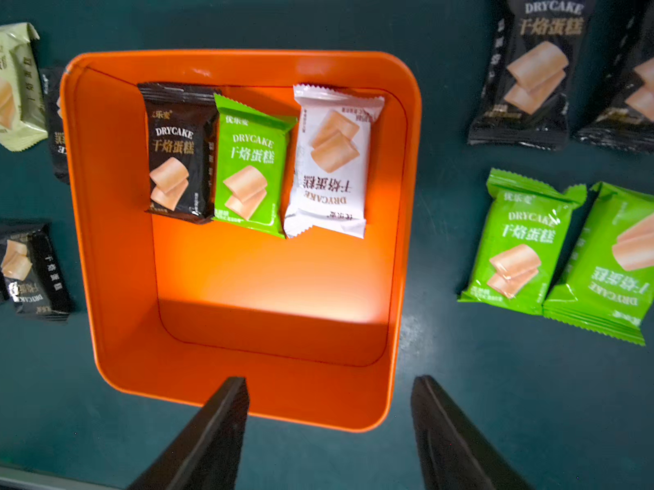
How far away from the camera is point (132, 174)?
0.183m

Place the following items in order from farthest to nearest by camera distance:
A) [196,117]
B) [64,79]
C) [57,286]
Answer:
[57,286] → [196,117] → [64,79]

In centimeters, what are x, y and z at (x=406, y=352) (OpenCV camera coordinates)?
(5.9, 7.4, 20.9)

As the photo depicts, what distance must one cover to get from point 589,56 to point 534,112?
47 millimetres

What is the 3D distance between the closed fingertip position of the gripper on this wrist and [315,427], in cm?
16.5

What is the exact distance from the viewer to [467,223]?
186mm

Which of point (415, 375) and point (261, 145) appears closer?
point (261, 145)

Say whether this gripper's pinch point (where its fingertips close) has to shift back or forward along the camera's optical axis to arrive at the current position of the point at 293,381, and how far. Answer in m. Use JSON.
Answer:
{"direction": "forward", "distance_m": 0.097}

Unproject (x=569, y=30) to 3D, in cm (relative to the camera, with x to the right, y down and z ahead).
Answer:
(12.5, -10.4, 14.5)

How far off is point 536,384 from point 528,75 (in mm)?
190

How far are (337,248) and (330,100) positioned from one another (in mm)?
90

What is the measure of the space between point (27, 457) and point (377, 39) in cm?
49.3

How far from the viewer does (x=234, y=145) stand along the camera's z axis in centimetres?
17.7

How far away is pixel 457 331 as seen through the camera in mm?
201

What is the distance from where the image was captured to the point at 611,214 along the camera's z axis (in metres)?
0.162

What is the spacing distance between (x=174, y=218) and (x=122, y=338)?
0.277 feet

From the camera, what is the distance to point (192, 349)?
216 mm

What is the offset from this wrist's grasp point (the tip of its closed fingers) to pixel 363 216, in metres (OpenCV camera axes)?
(0.021, -0.067, 0.083)

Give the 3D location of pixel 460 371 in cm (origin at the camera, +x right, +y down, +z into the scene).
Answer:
(9.7, 8.7, 20.7)

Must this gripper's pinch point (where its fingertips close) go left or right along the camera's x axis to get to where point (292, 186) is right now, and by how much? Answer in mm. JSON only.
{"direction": "left", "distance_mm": 25}

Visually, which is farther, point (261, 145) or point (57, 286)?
point (57, 286)

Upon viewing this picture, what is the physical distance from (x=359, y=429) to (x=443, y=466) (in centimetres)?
9.1

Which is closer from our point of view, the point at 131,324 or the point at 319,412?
the point at 319,412

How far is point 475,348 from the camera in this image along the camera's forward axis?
20.2cm

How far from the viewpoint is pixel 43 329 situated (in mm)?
248

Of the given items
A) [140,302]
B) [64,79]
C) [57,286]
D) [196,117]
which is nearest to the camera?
[64,79]

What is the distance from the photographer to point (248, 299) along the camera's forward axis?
0.214 m
